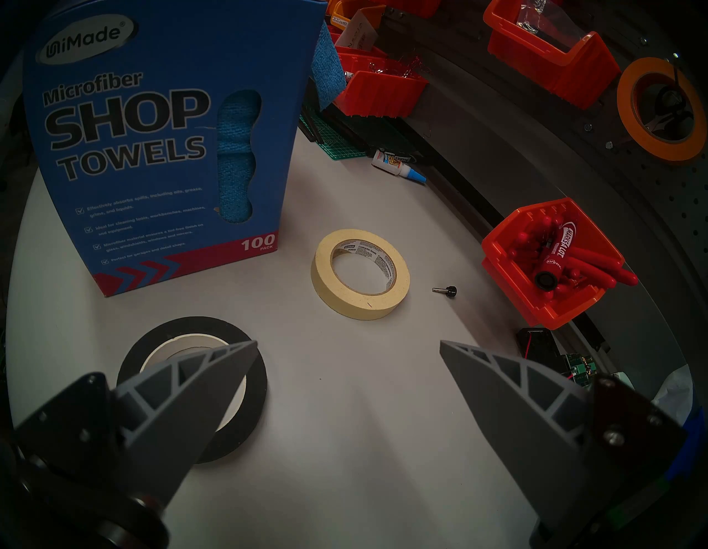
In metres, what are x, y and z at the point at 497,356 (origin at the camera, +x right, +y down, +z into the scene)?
(0.047, 0.027, 0.082)

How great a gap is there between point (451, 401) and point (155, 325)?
0.296m

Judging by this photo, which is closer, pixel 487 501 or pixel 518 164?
pixel 487 501

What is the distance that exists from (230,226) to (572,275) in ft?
1.006

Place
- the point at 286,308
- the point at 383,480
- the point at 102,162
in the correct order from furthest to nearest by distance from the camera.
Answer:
the point at 286,308
the point at 383,480
the point at 102,162

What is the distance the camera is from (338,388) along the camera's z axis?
0.242m

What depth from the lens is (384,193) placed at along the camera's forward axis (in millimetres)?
456

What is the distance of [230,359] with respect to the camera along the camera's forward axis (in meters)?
0.091

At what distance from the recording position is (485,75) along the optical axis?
0.362m

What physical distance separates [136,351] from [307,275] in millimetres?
178

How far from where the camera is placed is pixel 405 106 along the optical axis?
1.483 ft

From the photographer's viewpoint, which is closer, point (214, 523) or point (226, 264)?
point (214, 523)

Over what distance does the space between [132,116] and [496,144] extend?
16.80 inches

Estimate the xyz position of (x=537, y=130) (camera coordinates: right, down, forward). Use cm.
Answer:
(25.9, -19.5, 32.7)

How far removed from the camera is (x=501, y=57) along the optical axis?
0.224 meters

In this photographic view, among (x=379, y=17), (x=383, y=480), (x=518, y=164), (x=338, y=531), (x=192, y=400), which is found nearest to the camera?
(x=192, y=400)

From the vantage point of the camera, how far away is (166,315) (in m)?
0.231

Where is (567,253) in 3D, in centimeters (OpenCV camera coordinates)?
(20.1, -1.8, 22.5)

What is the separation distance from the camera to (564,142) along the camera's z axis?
12.06 inches

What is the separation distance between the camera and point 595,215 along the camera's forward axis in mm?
297

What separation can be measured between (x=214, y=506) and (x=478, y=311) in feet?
1.168

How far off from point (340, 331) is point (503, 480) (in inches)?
8.88

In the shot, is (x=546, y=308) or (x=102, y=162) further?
(x=546, y=308)
